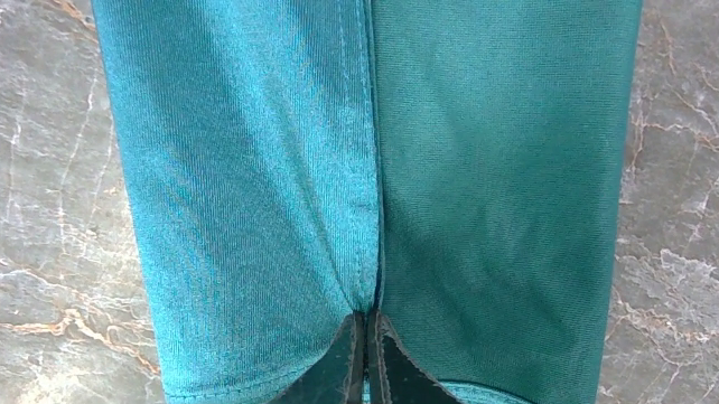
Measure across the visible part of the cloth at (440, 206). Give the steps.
Actual size ≈ 14.6 cm
Edges: (131, 206), (616, 206)
Apparent size = 616 − 131 = 485 px
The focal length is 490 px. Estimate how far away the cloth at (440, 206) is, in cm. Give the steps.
Depth = focal length × actual size ÷ apparent size = 490 × 14.6 ÷ 485 = 14.8 cm
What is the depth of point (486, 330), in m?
0.15
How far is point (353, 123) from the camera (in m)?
0.14
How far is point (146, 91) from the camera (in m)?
0.13
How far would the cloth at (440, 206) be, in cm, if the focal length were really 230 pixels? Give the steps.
Depth = focal length × actual size ÷ apparent size = 230 × 14.6 ÷ 485 = 6.9 cm
